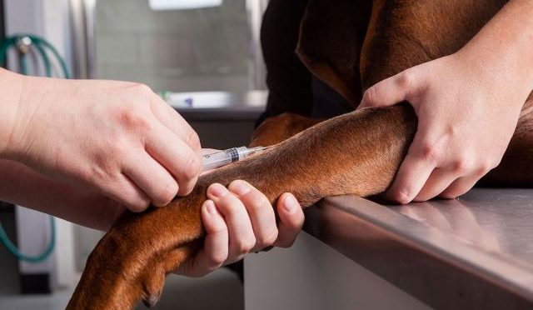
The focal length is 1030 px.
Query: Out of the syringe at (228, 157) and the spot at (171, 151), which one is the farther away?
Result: the syringe at (228, 157)
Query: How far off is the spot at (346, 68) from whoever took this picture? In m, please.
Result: 0.690 m
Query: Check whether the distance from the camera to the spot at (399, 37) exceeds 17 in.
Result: yes
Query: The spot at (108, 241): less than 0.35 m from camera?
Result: no
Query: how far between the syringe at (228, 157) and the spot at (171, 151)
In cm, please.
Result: 8.8 cm
